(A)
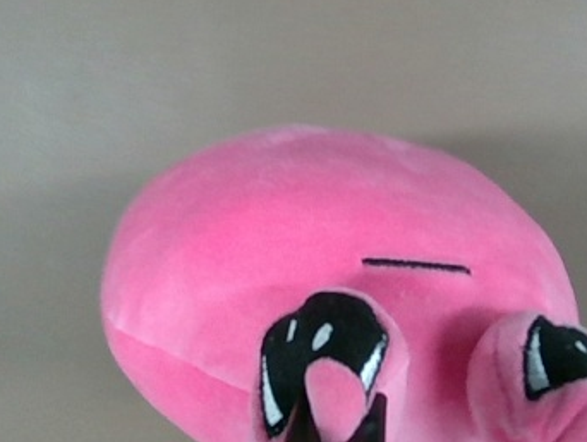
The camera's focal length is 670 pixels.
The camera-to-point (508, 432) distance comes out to 157 millimetres.
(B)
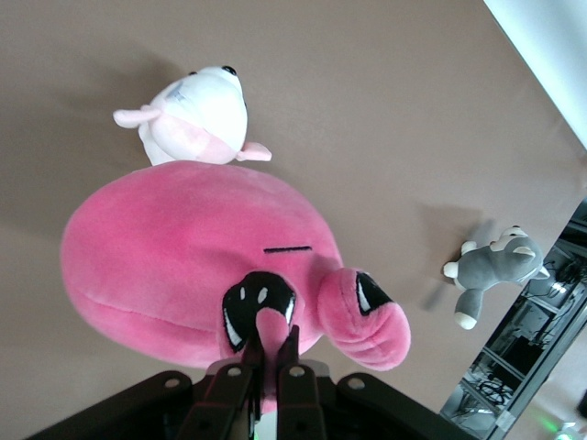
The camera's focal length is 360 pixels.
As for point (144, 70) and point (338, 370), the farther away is point (338, 370).
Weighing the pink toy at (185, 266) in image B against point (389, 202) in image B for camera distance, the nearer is the pink toy at (185, 266) in image B.
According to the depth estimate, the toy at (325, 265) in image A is 193 millimetres from the camera.
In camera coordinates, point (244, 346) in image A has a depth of 194 millimetres.
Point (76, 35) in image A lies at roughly 485 millimetres from the camera.
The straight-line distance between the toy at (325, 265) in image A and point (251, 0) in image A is 331 millimetres.
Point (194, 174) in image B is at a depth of 216 millimetres.
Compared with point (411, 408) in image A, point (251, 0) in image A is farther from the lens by 295 millimetres.
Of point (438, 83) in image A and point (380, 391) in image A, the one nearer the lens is point (380, 391) in image A.
